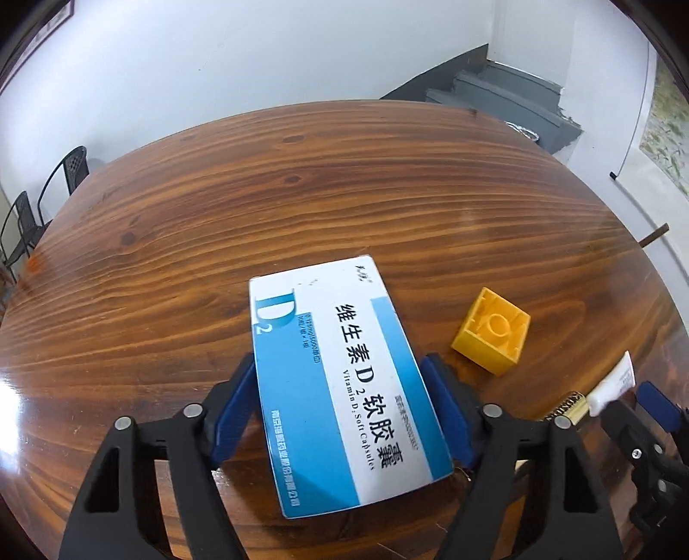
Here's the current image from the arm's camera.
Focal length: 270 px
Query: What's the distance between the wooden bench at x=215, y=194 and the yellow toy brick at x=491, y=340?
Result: Somewhere around 0.247 metres.
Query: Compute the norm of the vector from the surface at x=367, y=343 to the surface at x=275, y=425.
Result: It's about 0.049 metres.
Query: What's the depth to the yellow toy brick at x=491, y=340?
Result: Its depth is about 0.108 metres.
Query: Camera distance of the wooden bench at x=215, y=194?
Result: Around 0.220 metres.
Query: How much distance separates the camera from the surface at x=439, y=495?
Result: Roughly 0.083 metres from the viewpoint.
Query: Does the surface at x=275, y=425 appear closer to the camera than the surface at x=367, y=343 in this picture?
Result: Yes.
